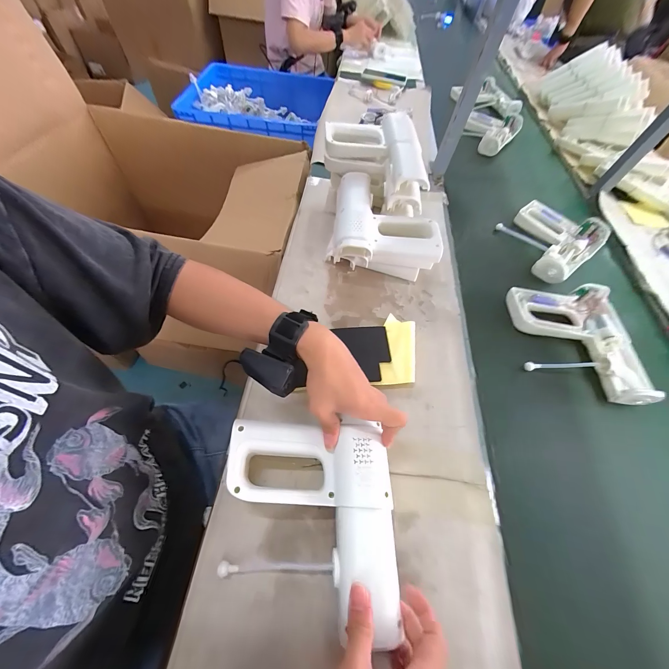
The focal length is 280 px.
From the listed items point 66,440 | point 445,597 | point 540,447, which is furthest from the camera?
point 540,447

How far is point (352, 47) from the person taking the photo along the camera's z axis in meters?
1.25

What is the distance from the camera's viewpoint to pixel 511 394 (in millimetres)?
475

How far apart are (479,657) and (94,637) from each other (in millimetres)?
369

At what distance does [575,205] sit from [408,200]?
2.128 feet

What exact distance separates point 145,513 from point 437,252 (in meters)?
0.55

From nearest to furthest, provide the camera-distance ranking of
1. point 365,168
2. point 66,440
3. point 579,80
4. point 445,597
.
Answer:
point 66,440 < point 445,597 < point 365,168 < point 579,80

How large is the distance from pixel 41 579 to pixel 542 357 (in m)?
0.64

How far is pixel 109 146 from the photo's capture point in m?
0.86

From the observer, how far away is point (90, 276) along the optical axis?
0.883 feet

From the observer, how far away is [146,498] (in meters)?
0.35

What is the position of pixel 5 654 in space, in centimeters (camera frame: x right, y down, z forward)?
(-20.6, 20.1, 17.7)

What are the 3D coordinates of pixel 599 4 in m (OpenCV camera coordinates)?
(1.205, -1.499, 1.285)

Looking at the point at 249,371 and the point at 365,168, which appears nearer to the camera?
the point at 249,371

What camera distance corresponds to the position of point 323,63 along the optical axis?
136.2cm

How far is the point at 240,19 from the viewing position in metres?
1.47

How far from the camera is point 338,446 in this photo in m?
0.33

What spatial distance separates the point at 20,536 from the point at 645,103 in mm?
1635

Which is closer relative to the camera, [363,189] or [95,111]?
[363,189]

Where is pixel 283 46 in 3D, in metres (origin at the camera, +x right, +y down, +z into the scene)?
(-0.221, -1.251, 1.228)

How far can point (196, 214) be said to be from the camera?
3.217ft

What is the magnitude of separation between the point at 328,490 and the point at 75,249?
0.34 metres

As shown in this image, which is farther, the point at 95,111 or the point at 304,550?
the point at 95,111
